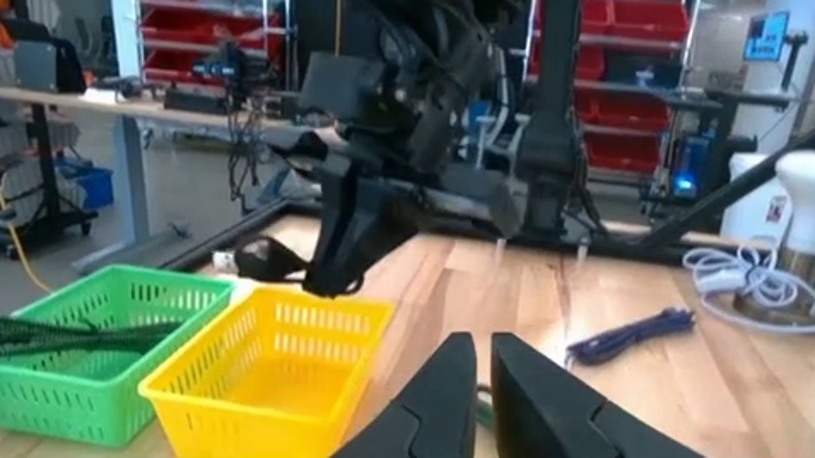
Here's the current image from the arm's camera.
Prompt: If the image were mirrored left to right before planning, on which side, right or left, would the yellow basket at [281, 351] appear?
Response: Right.

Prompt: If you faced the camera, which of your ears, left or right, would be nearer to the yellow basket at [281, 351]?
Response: Right.

